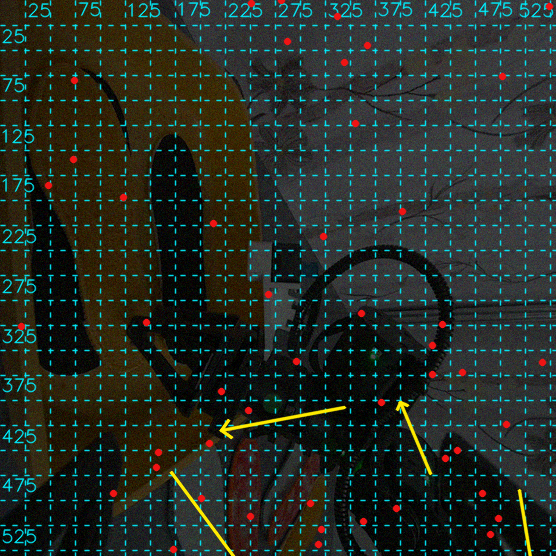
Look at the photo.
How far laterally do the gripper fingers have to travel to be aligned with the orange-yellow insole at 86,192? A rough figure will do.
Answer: 0.15 m left.
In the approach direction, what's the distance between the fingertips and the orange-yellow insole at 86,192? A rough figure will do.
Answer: Approx. 0.18 m.
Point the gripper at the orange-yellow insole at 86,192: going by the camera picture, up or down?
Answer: Up.
